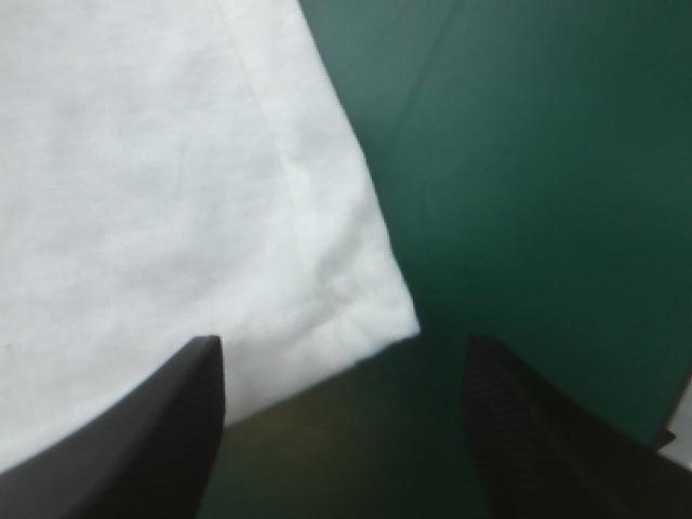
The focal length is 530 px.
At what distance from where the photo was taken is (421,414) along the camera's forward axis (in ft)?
0.462

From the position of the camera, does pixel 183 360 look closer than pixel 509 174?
Yes

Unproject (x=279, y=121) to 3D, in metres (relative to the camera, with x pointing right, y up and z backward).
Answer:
(-0.015, 0.027, -0.130)

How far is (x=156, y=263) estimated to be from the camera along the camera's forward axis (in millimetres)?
132

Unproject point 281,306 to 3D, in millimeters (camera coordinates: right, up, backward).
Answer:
(-15, -19, -134)

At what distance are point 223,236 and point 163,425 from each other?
0.056 meters

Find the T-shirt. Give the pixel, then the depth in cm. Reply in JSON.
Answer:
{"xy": [163, 194], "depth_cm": 13.1}

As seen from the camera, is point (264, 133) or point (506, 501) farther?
point (264, 133)

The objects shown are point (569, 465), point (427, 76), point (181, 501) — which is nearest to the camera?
point (569, 465)

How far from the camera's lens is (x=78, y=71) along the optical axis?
5.02 inches

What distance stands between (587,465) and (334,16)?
104 mm

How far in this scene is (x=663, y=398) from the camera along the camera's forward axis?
0.463 ft

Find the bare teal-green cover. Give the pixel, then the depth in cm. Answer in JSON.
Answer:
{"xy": [541, 161], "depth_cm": 13.1}

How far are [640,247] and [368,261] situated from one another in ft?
0.223

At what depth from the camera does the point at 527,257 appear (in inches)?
5.33

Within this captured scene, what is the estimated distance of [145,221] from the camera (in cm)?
13.1

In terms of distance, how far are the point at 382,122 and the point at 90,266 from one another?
7.9 cm

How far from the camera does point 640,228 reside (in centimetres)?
13.4

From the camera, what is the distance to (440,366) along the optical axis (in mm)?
139
